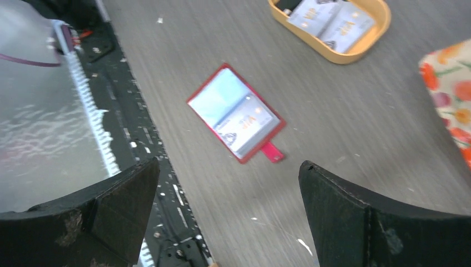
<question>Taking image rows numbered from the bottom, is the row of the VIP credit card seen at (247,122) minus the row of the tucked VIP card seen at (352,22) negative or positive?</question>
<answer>negative</answer>
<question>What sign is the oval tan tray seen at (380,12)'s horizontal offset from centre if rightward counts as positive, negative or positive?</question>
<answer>positive</answer>
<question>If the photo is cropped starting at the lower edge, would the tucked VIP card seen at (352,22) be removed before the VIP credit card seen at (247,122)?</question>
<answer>no</answer>
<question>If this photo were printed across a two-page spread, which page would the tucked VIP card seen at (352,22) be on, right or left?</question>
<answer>right</answer>
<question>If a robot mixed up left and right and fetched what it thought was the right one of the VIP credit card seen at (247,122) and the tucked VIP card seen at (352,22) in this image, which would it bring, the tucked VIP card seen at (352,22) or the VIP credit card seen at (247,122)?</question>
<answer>the VIP credit card</answer>
